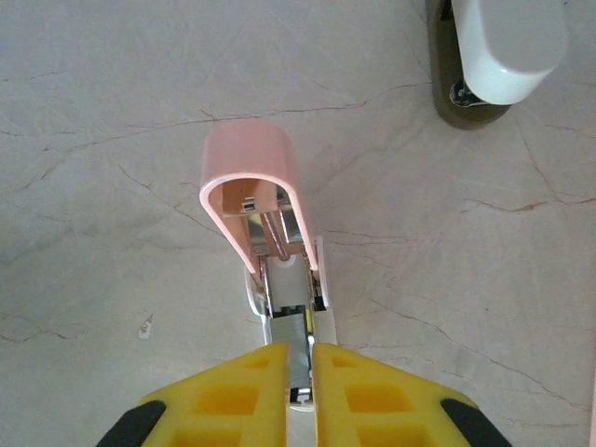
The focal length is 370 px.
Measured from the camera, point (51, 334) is 15.9 centimetres away.
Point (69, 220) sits 15.7 centimetres from the camera.
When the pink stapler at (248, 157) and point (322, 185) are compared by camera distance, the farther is point (322, 185).
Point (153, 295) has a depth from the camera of 15.3 centimetres.
